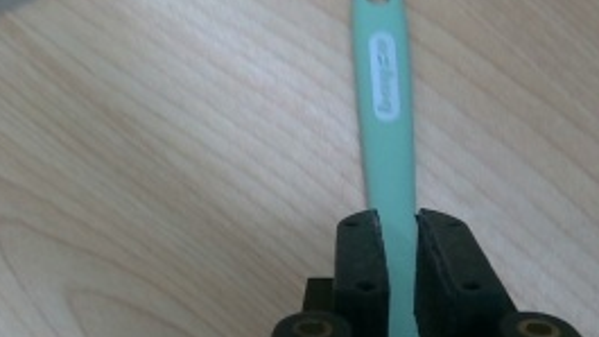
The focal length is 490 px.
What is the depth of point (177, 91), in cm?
13.8
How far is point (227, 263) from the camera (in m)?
0.14
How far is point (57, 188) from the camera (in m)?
0.14
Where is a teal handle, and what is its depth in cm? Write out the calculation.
Position in the image: (383, 50)
Endpoints: (365, 165), (412, 161)
Apparent span = √((412 − 365)² + (165 − 161)²) = 47 px
True span ≈ 1.3 cm
Distance from the camera = focal length × true span / apparent span = 490 × 1.3 / 47 = 13.6 cm
